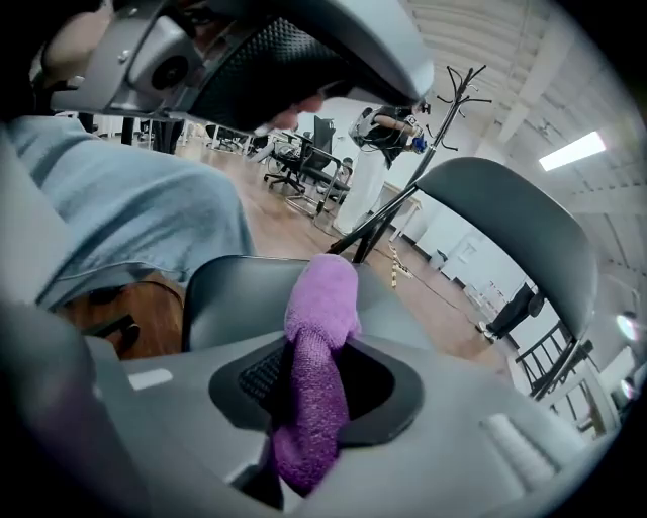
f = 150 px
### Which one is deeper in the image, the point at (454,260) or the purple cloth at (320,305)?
The farther one is the point at (454,260).

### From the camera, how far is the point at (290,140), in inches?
Close to 71.2 in.

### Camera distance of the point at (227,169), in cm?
188.7 cm, roughly.

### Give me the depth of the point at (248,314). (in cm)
Depth: 14.9 cm.

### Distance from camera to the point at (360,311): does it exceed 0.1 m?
yes

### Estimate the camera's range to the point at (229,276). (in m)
I'd say 0.174 m.

